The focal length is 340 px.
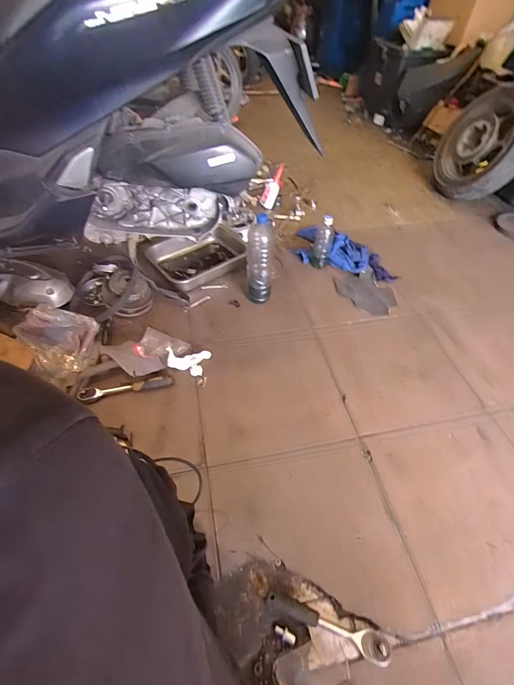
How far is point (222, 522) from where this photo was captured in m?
0.74

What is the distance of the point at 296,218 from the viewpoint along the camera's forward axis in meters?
1.55

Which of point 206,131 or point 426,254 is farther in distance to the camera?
point 426,254

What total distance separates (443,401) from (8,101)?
1255 mm

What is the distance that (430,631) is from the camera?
63.9 cm

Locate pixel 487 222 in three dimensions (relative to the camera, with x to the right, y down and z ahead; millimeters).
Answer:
(1083, -563, 1605)

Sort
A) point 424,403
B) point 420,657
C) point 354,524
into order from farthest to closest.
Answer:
1. point 424,403
2. point 354,524
3. point 420,657

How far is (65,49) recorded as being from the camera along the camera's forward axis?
0.58 m

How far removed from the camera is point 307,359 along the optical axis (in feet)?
3.50

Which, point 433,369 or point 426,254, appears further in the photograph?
point 426,254

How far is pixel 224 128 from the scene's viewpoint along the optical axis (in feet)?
2.83

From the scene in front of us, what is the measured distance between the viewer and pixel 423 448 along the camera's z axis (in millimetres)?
903

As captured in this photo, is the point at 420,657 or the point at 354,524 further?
the point at 354,524

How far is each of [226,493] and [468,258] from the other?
1.34 metres

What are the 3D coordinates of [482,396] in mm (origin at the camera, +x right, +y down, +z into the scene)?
(657, 158, 993)

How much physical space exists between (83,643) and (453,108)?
8.862 feet

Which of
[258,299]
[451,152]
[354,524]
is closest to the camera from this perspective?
[354,524]

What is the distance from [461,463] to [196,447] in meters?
0.69

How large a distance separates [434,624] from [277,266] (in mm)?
1078

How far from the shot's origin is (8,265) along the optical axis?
3.798ft

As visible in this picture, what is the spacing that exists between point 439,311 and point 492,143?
97.2 centimetres

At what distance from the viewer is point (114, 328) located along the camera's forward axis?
1.08 meters

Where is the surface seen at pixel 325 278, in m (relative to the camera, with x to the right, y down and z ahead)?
(0.263, -0.246, 1.313)
